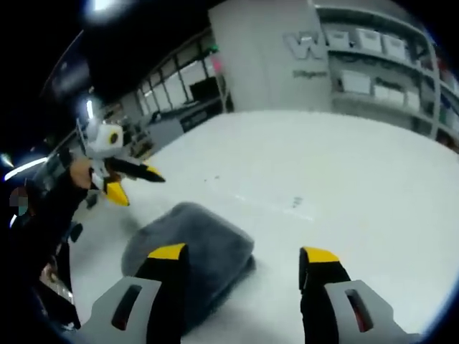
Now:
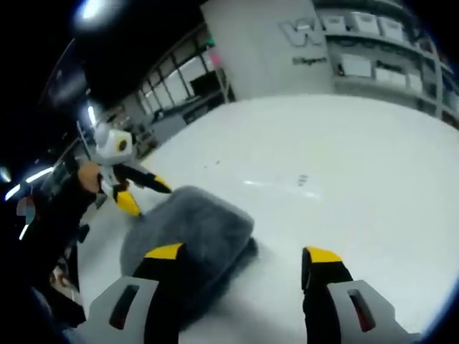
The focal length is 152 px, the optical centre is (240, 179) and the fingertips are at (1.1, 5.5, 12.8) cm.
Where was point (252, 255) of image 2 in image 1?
[251, 272]
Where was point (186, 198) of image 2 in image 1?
[186, 214]
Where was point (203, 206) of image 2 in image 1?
[204, 222]
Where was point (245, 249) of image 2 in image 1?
[245, 266]
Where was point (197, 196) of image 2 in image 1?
[198, 212]
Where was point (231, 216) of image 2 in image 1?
[233, 236]
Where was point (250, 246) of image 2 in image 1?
[250, 262]
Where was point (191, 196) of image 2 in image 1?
[192, 212]
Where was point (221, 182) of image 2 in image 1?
[221, 197]
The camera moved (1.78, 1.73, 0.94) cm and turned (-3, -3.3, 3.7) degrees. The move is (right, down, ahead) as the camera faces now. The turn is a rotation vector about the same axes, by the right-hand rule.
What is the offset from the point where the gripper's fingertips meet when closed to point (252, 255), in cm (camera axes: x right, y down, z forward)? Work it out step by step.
In image 1: (251, 272)
Lens distortion: too large to triangulate
Depth ≈ 17.1 cm
Right of the camera ≈ 1.6 cm
Down from the camera ≈ 9.4 cm
From the fingertips = (right, down, depth) - fingertips = (1.6, 9.4, 17.1) - (1.1, 5.5, 12.8) = (0.5, 3.9, 4.3) cm
Between the fingers? no
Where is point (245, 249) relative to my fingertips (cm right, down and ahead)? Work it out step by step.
In image 1: (245, 266)
Lens distortion: too large to triangulate
Depth ≈ 18.1 cm
Right of the camera ≈ 0.7 cm
Down from the camera ≈ 9.1 cm
From the fingertips = (right, down, depth) - fingertips = (0.7, 9.1, 18.1) - (1.1, 5.5, 12.8) = (-0.4, 3.6, 5.3) cm
Between the fingers? no
